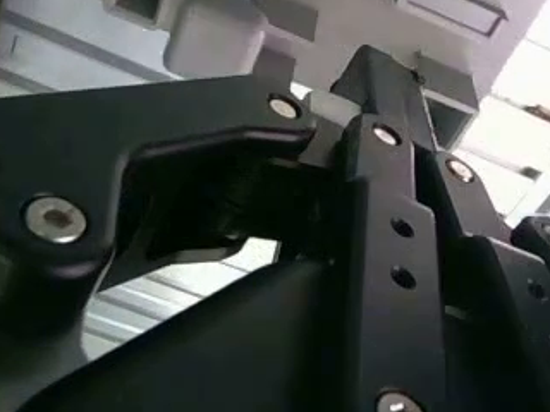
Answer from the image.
Operator: Answer this for the image: point (446, 404) closer to the camera than point (318, 35)? Return a boolean.
Robot: true
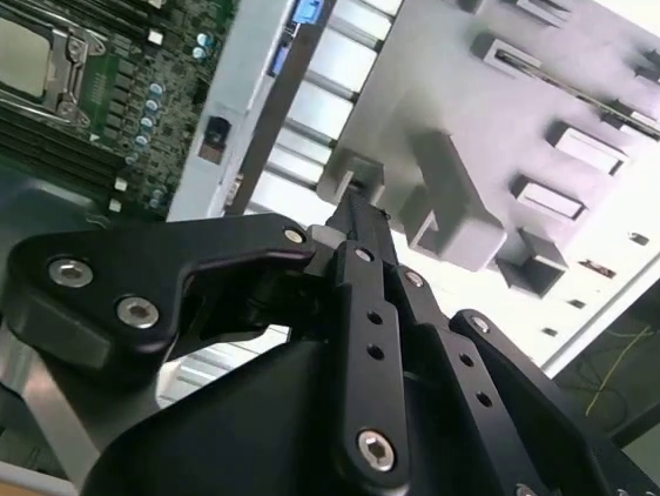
Operator: Answer this for the image: point (462, 332) closer to the camera than point (288, 417)? Return a boolean.
Robot: false
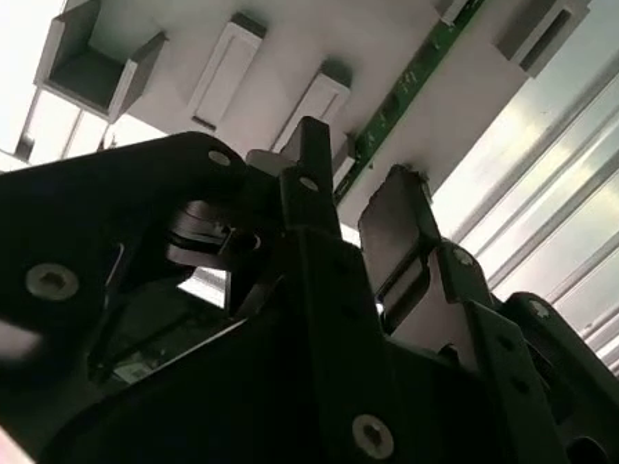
Operator: Answer this for the image: point (496, 260) closer to the camera than point (51, 460)? Return a boolean.
Robot: false
